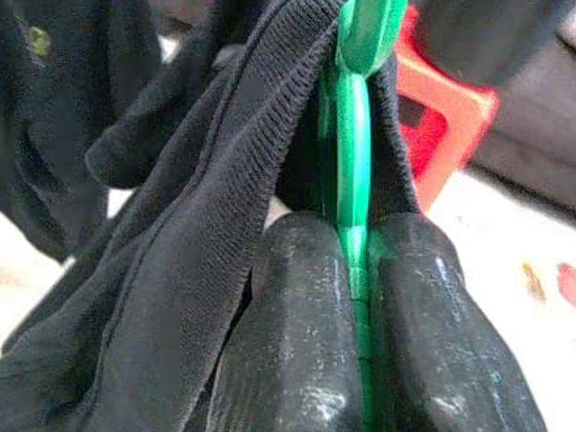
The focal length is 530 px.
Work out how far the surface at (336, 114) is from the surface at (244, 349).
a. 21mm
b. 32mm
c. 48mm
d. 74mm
c
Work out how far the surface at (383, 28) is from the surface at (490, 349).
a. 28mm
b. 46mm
b
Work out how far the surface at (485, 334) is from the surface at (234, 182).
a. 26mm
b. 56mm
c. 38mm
b
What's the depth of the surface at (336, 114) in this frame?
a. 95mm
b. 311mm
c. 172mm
a
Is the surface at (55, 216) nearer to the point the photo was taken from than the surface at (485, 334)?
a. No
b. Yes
a
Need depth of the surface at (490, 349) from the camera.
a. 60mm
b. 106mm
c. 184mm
a
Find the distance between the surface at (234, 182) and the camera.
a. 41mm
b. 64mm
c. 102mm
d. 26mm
c
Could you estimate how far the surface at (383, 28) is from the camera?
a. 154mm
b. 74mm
b
